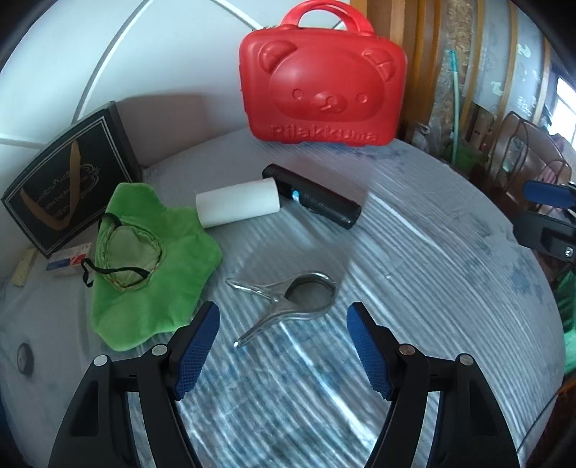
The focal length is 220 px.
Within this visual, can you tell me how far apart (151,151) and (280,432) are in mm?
538

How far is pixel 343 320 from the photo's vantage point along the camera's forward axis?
0.665ft

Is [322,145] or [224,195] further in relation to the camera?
[322,145]

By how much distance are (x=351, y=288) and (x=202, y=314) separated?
166 millimetres

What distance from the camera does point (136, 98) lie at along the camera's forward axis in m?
0.300

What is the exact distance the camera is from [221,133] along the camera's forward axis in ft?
1.567

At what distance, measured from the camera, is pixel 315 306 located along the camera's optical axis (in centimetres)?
21.2

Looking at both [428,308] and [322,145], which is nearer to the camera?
[428,308]

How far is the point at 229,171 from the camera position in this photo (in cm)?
36.0

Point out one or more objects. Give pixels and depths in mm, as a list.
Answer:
- red case (324,82): 276 mm
- metal clip (288,302): 197 mm

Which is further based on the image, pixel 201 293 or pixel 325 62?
pixel 325 62

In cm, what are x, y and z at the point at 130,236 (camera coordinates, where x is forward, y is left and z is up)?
(22.8, 19.0, 1.2)

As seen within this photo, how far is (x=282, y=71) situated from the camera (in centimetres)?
26.9

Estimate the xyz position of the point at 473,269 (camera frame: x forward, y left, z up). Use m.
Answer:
(0.224, -0.264, -0.033)

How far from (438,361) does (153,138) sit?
55.1 centimetres

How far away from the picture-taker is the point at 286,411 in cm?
15.2

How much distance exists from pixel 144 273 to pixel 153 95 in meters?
0.377

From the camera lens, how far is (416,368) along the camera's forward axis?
62 millimetres
